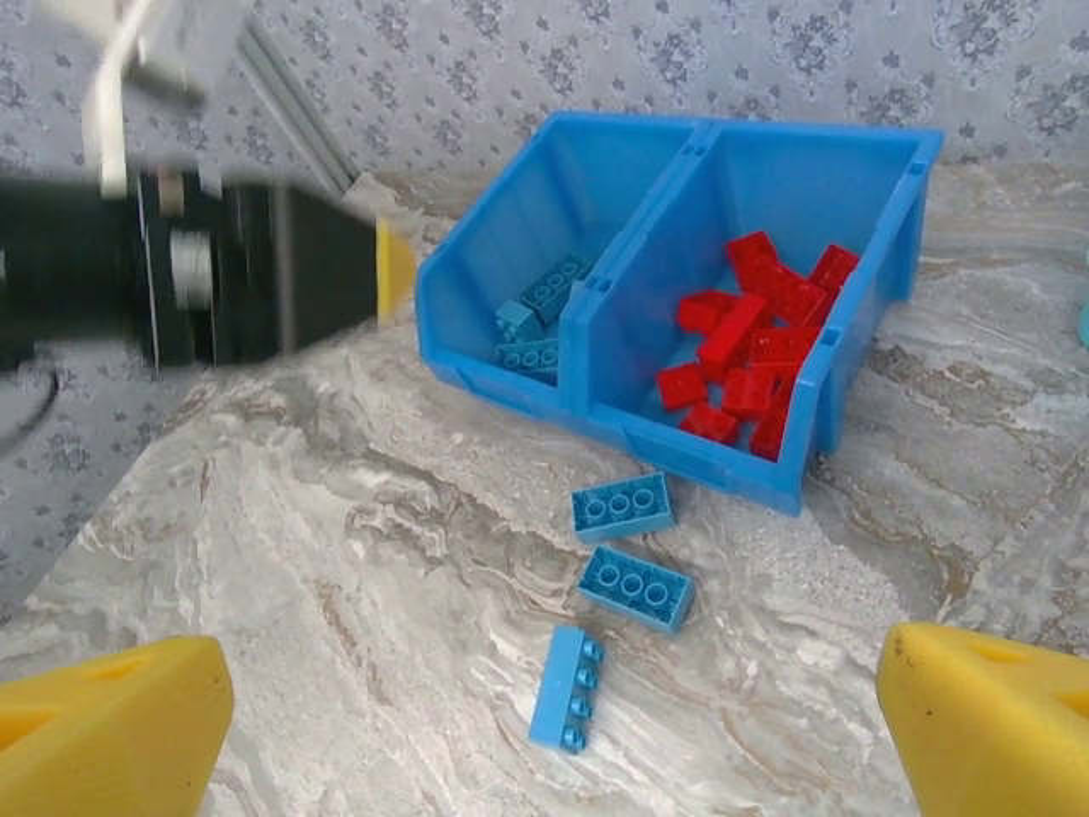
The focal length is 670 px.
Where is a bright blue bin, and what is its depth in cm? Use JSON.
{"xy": [565, 191], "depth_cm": 59.5}
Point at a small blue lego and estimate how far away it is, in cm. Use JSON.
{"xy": [569, 679], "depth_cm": 37.2}
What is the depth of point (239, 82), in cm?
76.7
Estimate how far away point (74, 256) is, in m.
0.196
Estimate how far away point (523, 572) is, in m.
0.455
